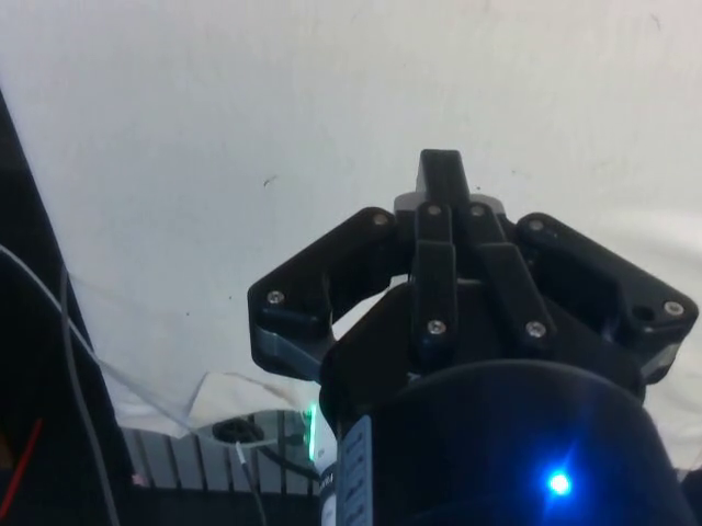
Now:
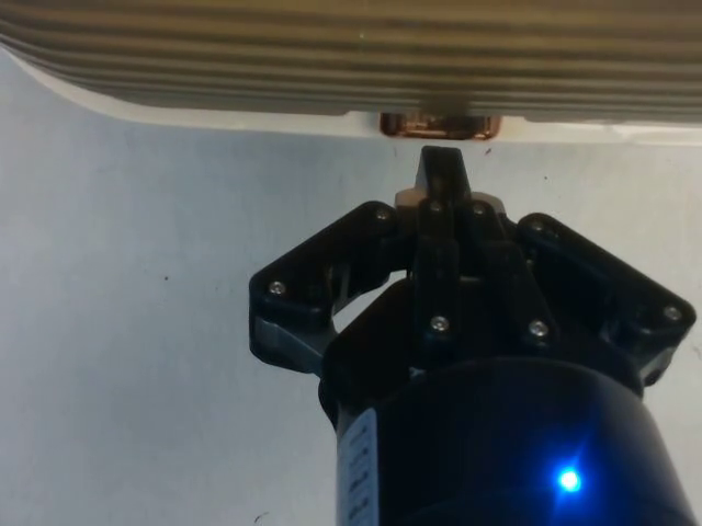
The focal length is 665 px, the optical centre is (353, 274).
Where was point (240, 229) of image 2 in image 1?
out of view
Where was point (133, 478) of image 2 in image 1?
[161, 142]
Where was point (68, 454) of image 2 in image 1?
[102, 118]
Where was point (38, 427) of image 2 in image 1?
[74, 91]
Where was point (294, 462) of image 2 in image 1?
[301, 128]
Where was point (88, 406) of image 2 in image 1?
[117, 68]
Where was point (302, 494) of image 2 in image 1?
[308, 159]
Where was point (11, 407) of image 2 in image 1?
[48, 69]
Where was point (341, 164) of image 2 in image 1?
out of view
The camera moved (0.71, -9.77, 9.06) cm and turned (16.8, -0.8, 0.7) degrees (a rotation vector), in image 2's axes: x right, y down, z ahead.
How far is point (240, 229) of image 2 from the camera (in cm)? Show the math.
In image 1: out of view, so can't triangulate
Depth by eye ~ 42.9 cm
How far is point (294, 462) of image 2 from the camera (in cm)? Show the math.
In image 1: (301, 128)
Lens distortion: small
Without the rotation = (301, 128) rotated by (-16.8, 0.8, -0.7) degrees = (311, 326)
Disparity in y = 326 - 462 = -136 px
Pixels from centre = 326 - 274 = 52 px
Depth = (focal length * move down - pixels from centre * move ahead) / disparity = (665 * (-9.77) - 52 * 9.06) / (-136) = (-6497.05 - 471.12) / (-136) = -6968.17 / (-136) = 51.2 cm
